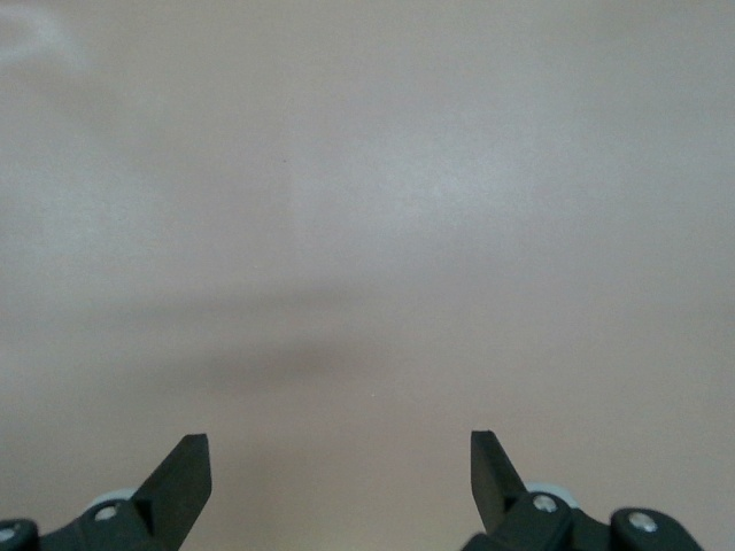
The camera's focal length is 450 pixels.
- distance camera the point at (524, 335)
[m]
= 0.641
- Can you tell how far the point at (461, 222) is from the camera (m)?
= 0.619
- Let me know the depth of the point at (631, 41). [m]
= 0.588
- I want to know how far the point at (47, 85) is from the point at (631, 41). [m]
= 0.788
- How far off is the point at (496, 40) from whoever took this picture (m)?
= 0.590
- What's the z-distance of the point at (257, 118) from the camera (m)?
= 0.603
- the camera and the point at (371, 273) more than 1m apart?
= Nope.
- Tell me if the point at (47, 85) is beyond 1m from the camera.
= Nope.
